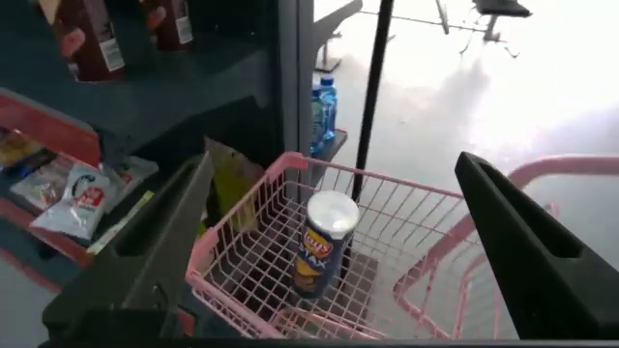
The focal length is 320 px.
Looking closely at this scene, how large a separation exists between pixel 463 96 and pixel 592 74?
1.098 metres

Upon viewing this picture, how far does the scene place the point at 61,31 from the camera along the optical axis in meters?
0.375

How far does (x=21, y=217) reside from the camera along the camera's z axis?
0.688m

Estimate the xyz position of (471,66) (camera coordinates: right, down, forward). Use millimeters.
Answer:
(1297, -846, 2509)

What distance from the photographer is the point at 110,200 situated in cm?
71.8

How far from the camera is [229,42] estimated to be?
489 mm

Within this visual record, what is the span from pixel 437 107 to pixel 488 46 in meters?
1.188

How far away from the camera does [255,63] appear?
47.5 centimetres

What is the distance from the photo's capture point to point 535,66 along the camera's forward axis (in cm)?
249.0

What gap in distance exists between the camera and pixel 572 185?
1543 mm

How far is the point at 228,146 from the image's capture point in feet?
2.115

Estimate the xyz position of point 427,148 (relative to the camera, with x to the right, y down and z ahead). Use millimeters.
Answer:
(676, -138, 1790)

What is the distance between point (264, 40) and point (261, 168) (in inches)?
8.81

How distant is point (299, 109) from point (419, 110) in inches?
65.78

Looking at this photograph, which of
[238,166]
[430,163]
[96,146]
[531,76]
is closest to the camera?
[96,146]

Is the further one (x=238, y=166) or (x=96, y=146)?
(x=238, y=166)

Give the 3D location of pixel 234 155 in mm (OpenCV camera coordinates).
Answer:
(-145, -35, 630)

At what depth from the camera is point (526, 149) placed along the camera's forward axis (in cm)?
178.0

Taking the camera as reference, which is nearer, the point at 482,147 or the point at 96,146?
the point at 96,146

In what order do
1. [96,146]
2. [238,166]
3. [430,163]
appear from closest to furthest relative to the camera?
1. [96,146]
2. [238,166]
3. [430,163]

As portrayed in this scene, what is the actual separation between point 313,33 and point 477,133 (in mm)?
1664

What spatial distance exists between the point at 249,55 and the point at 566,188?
173.4 centimetres
